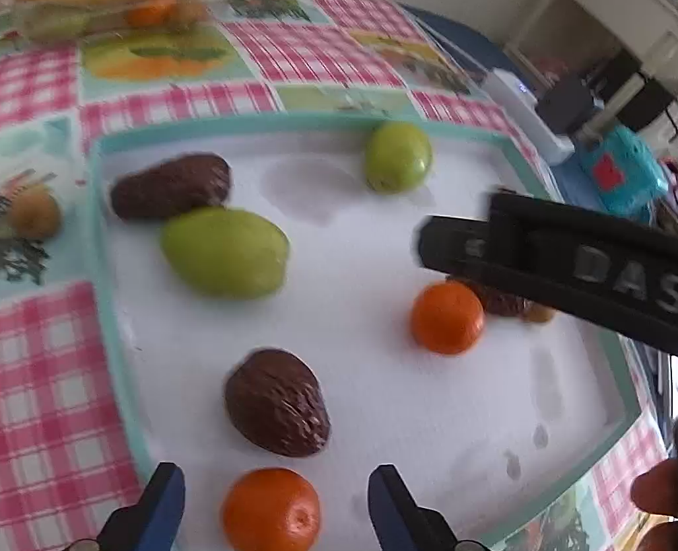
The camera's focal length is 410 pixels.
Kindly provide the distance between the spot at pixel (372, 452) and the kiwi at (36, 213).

19.0 cm

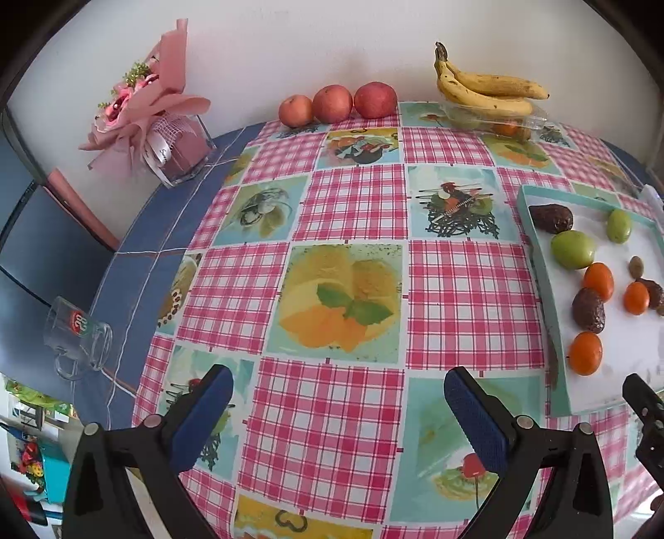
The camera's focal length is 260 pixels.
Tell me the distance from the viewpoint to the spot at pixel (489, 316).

18.6 cm

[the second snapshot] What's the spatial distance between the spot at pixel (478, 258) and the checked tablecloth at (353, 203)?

15.1 cm

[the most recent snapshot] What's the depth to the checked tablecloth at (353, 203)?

28.0 cm

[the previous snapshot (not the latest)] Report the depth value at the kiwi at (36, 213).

14.8 cm

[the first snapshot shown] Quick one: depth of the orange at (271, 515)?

11.2 cm

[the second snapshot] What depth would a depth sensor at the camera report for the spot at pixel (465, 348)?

18.0 cm

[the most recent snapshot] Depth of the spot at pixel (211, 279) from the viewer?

27.8 cm

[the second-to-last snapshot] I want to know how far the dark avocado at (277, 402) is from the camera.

13.4 cm

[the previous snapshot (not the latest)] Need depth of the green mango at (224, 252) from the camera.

14.9 cm

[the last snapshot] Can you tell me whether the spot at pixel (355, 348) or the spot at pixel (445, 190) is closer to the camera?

The spot at pixel (355, 348)

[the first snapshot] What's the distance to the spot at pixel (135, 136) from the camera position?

17.4 cm

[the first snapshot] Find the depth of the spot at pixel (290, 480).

12.4 cm

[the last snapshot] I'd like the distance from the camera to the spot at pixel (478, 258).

21.3 cm

